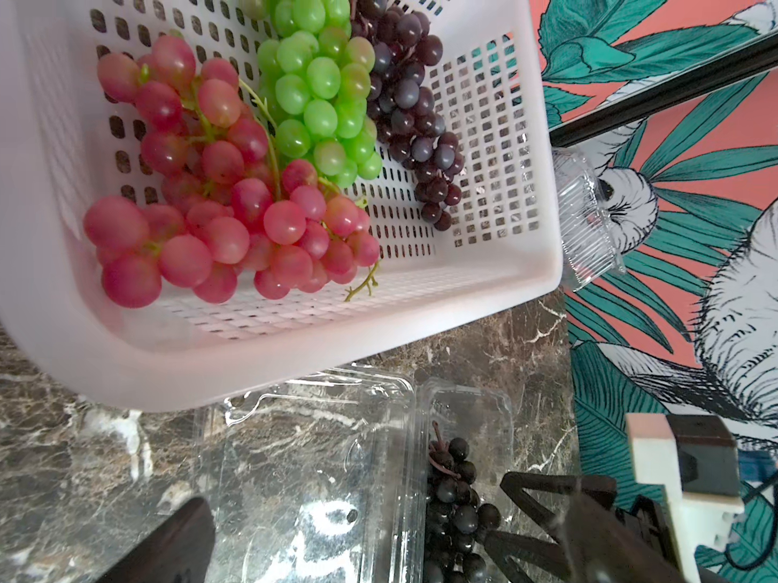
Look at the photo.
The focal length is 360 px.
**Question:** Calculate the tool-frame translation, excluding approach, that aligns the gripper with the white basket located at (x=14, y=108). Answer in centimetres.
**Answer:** Go 8 cm to the left and 9 cm up.

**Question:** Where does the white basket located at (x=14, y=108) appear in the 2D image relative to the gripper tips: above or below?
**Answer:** In the 2D image, the white basket located at (x=14, y=108) is above the gripper tips.

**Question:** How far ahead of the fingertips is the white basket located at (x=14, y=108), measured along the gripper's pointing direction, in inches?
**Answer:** Estimated 1 in.

